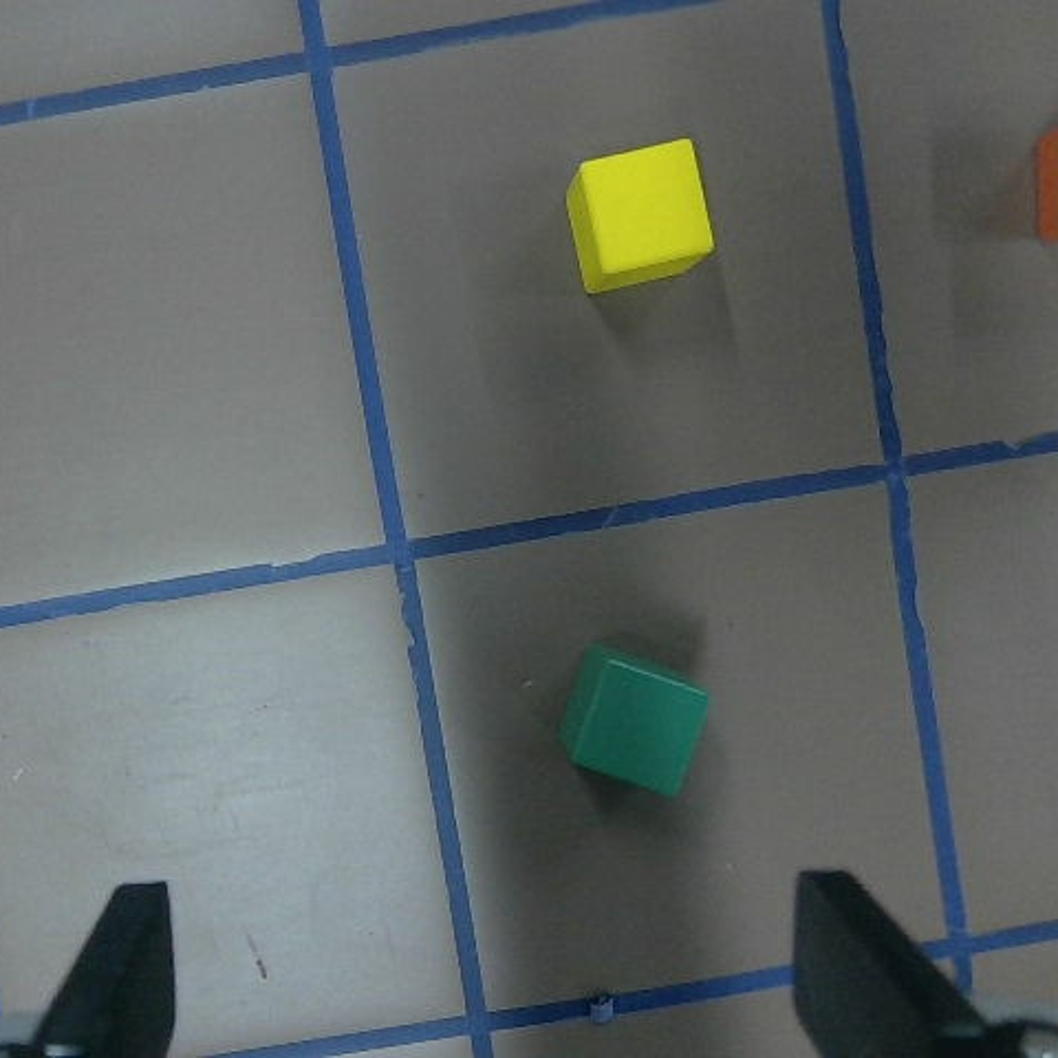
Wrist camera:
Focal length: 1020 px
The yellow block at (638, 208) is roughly 2.2 in across.
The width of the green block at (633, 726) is 2.3 in.
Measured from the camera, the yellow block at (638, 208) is 17.3 in away.
